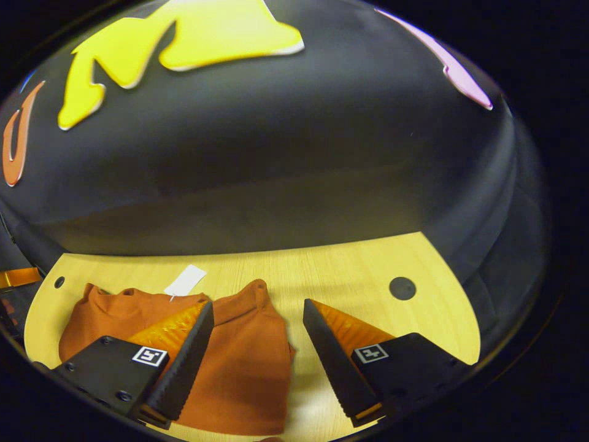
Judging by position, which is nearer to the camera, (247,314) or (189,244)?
(247,314)

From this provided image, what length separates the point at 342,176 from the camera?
0.26 m

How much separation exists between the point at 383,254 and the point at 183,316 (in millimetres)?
378

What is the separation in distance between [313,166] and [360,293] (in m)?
0.24

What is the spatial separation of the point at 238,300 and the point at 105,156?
0.32 m

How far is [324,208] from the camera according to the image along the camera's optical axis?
12.04 inches

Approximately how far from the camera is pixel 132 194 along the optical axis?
8.39 inches

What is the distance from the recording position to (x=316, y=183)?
10.36 inches

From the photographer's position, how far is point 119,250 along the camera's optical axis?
31.7 cm

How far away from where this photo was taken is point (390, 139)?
223mm

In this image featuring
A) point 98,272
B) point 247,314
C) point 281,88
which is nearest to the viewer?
point 281,88

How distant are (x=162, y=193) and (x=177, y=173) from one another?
0.05 meters

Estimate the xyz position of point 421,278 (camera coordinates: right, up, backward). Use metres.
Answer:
(0.258, -0.121, -0.313)

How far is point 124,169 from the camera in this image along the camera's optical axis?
0.18 meters

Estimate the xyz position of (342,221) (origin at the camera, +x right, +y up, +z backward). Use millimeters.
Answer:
(84, 0, -338)

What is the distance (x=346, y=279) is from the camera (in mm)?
326

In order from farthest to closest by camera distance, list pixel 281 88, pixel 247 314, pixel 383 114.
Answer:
pixel 247 314 → pixel 383 114 → pixel 281 88

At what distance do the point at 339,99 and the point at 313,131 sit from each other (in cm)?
5.7

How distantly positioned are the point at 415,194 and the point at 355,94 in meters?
0.23

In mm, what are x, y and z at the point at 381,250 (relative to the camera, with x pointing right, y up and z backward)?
(189, -68, -384)

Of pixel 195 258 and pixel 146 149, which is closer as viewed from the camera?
pixel 146 149

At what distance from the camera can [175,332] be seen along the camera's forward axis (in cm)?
7.9

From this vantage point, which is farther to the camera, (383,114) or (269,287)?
(269,287)
